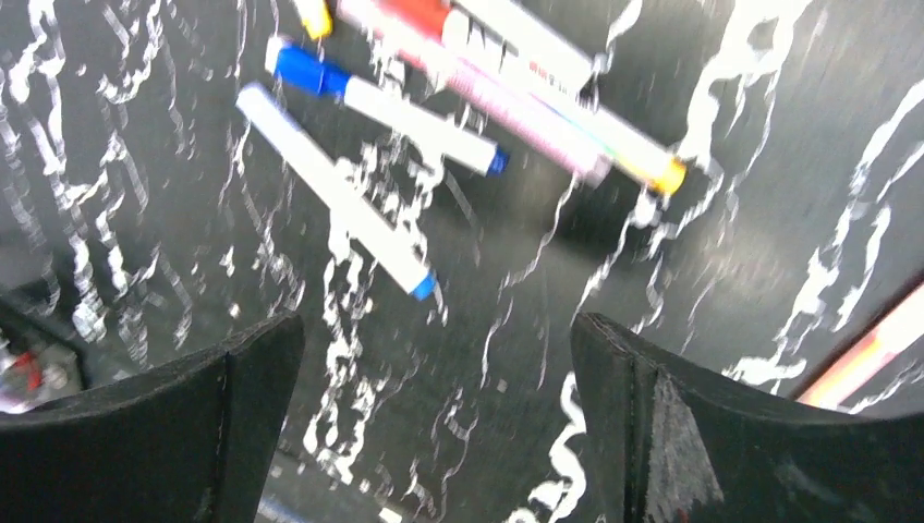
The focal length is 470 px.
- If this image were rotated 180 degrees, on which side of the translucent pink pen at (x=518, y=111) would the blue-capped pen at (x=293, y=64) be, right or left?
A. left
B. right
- B
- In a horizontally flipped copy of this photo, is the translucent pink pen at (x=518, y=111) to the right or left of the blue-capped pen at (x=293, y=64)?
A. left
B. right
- A
